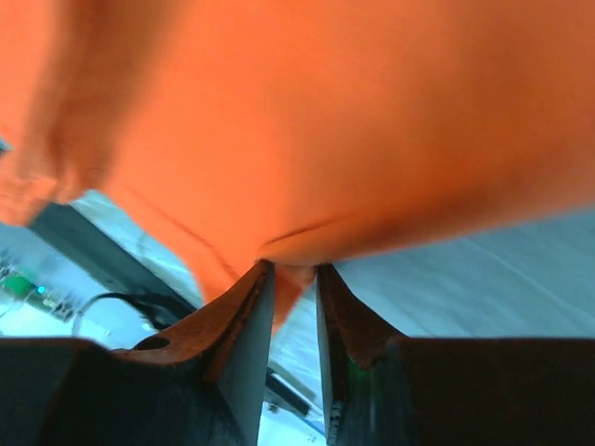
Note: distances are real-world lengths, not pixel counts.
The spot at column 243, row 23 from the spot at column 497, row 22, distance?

About 52 mm apart.

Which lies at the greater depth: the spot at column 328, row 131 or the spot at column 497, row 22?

The spot at column 328, row 131 sits farther back.

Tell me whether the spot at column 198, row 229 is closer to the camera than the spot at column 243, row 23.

no

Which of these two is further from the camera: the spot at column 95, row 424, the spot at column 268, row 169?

The spot at column 268, row 169, by depth.

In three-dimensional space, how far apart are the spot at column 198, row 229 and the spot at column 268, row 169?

Best guess: 66 mm.

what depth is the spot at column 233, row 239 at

About 167 mm.

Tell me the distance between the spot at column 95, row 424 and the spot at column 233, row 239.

127 mm

